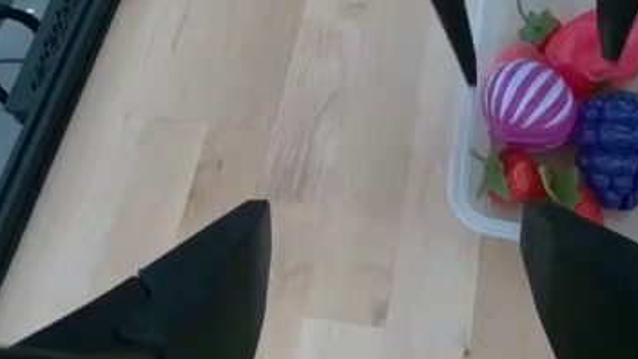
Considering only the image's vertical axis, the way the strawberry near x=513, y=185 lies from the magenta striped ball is down.
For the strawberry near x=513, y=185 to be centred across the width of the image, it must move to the left.
